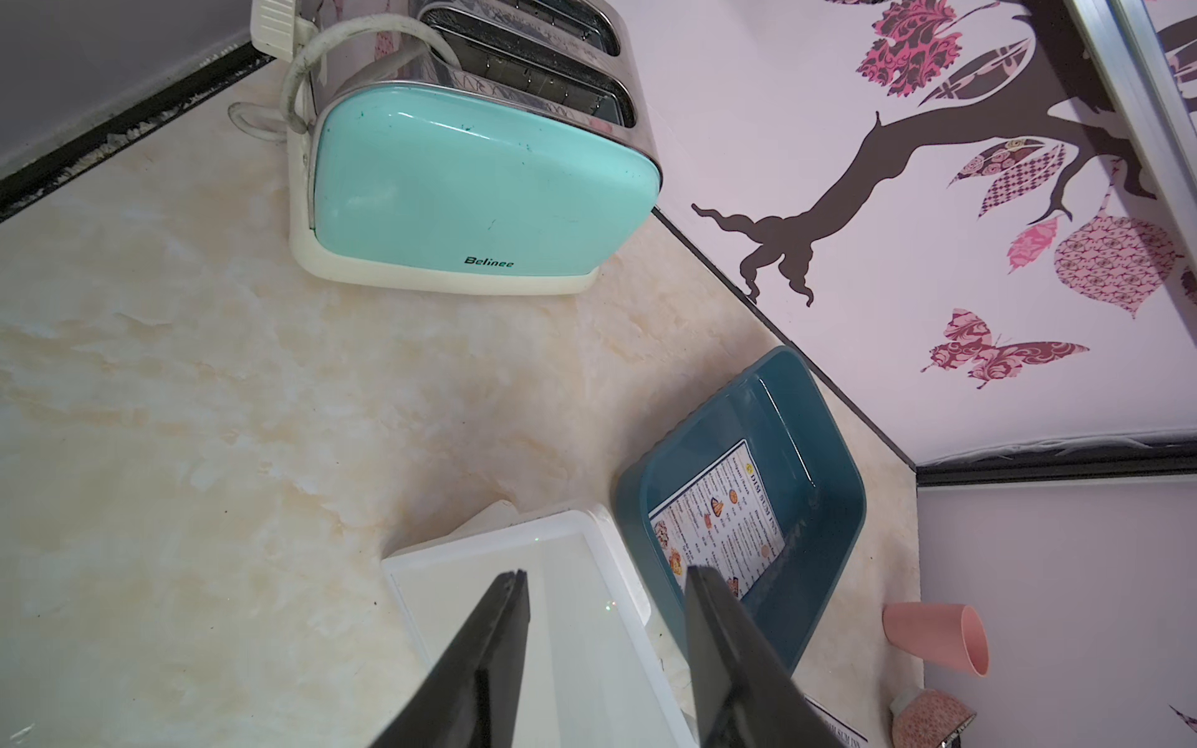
[INFO] nearer the camera, the pink cup or the toaster: the toaster
[INFO] width of the pink cup in scene: 79 mm
